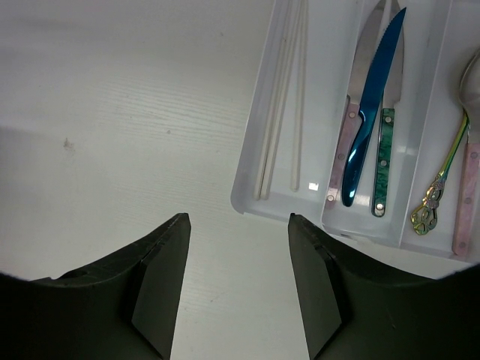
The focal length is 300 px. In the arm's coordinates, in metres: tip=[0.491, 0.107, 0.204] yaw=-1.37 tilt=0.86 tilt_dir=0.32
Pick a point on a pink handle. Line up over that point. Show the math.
Pink handle: pixel (469, 196)
Going straight down, the gripper lands at: (264, 196)
Offset right in the picture ~ 0.208 m
Offset up in the picture ~ 0.000 m
Picture right, in the arm's axes = (cos(yaw), sin(yaw)) = (cos(-1.37), sin(-1.37)) = (0.199, -0.980)
Picture up, in the arm's axes = (-sin(yaw), cos(yaw)) = (0.980, 0.199)
Move = offset right * picture right + offset up * picture up = 0.208 * (0.199, -0.980) + 0.000 * (0.980, 0.199) = (0.041, -0.204) m
Goal = tip + move = (0.491, 0.107) + (0.041, -0.204) = (0.532, -0.097) m
Length of the move = sqrt(0.041**2 + (-0.204)**2) = 0.208 m
Lined up before the move (within 0.02 m)? 0.208 >= 0.02, so no
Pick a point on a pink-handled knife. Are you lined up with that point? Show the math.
Pink-handled knife: pixel (346, 142)
Going straight down, the gripper lands at: (264, 196)
Offset right in the picture ~ 0.088 m
Offset up in the picture ~ 0.058 m
Picture right, in the arm's axes = (cos(yaw), sin(yaw)) = (cos(-1.37), sin(-1.37)) = (0.199, -0.980)
Picture up, in the arm's axes = (-sin(yaw), cos(yaw)) = (0.980, 0.199)
Move = offset right * picture right + offset up * picture up = 0.088 * (0.199, -0.980) + 0.058 * (0.980, 0.199) = (0.074, -0.075) m
Goal = tip + move = (0.491, 0.107) + (0.074, -0.075) = (0.565, 0.032) m
Length of the move = sqrt(0.074**2 + (-0.075)**2) = 0.105 m
Lined up (within 0.02 m)? 0.105 >= 0.02, so no
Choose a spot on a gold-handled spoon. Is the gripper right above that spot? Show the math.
Gold-handled spoon: pixel (442, 179)
Going straight down, the gripper lands at: (264, 196)
Offset right in the picture ~ 0.184 m
Offset up in the picture ~ 0.018 m
Picture right, in the arm's axes = (cos(yaw), sin(yaw)) = (cos(-1.37), sin(-1.37)) = (0.199, -0.980)
Picture up, in the arm's axes = (-sin(yaw), cos(yaw)) = (0.980, 0.199)
Move = offset right * picture right + offset up * picture up = 0.184 * (0.199, -0.980) + 0.018 * (0.980, 0.199) = (0.054, -0.177) m
Goal = tip + move = (0.491, 0.107) + (0.054, -0.177) = (0.545, -0.070) m
Length of the move = sqrt(0.054**2 + (-0.177)**2) = 0.185 m
Lined up (within 0.02 m)? 0.185 >= 0.02, so no
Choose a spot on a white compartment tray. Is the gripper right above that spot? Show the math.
White compartment tray: pixel (253, 142)
Going straight down, the gripper lands at: (264, 196)
Offset right in the picture ~ -0.012 m
Offset up in the picture ~ 0.062 m
Picture right, in the arm's axes = (cos(yaw), sin(yaw)) = (cos(-1.37), sin(-1.37)) = (0.199, -0.980)
Picture up, in the arm's axes = (-sin(yaw), cos(yaw)) = (0.980, 0.199)
Move = offset right * picture right + offset up * picture up = -0.012 * (0.199, -0.980) + 0.062 * (0.980, 0.199) = (0.058, 0.024) m
Goal = tip + move = (0.491, 0.107) + (0.058, 0.024) = (0.549, 0.131) m
Length of the move = sqrt(0.058**2 + 0.024**2) = 0.063 m
Lined up (within 0.02 m)? 0.063 >= 0.02, so no
